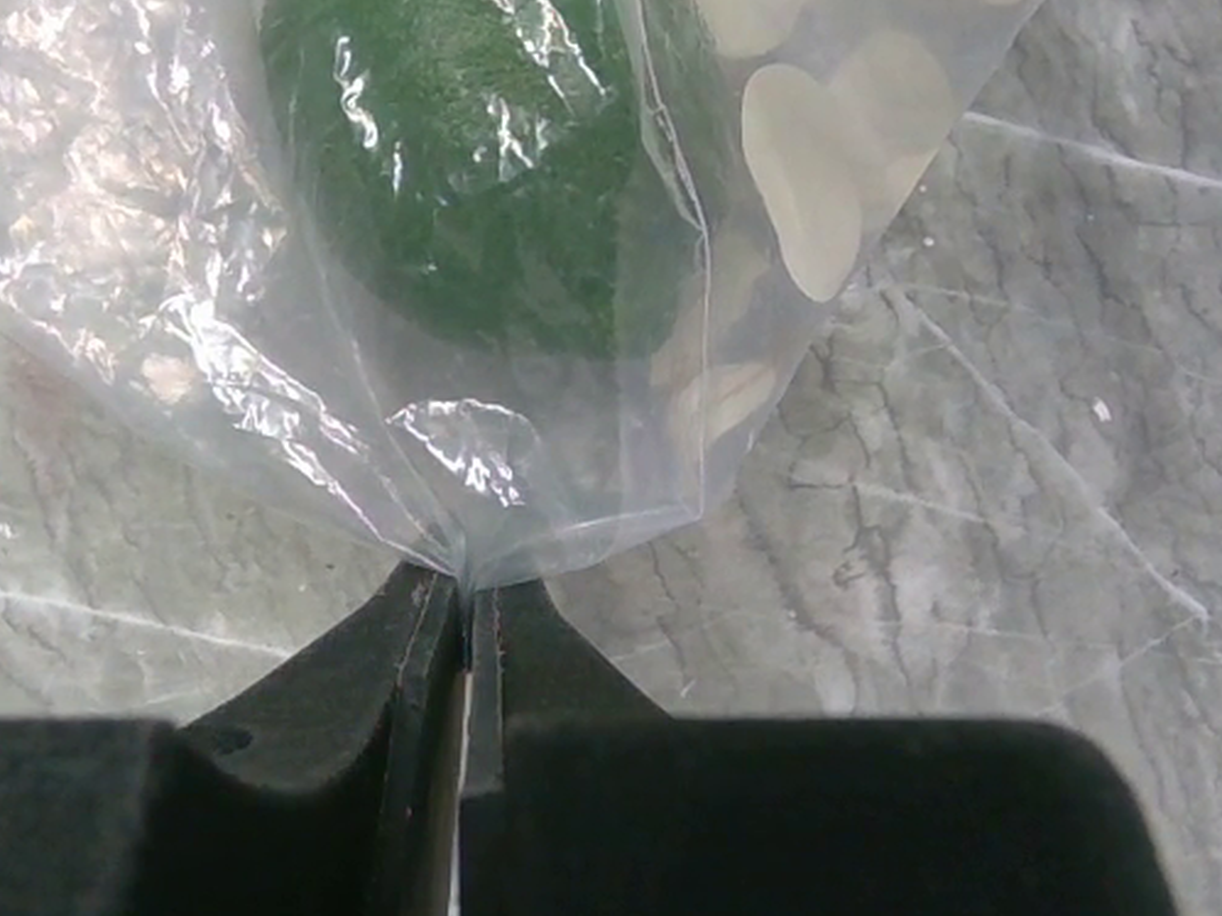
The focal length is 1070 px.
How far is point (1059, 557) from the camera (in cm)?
20.9
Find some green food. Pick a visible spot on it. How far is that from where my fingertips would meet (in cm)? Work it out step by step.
Where the fingertips would meet: at (470, 550), depth ≈ 14.9 cm
Green food: at (444, 47), depth ≈ 16.3 cm
Ahead = object depth - fingertip depth = 16.3 - 14.9 = 1.4 cm
Right of the fingertips ≈ -0.5 cm
Down from the fingertips ≈ -7.5 cm
Total distance = √(ahead² + right² + down²) = √(1.4² + (-0.5)² + (-7.5)²) = 7.6 cm
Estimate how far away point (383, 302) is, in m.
0.164
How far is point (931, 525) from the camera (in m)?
0.208
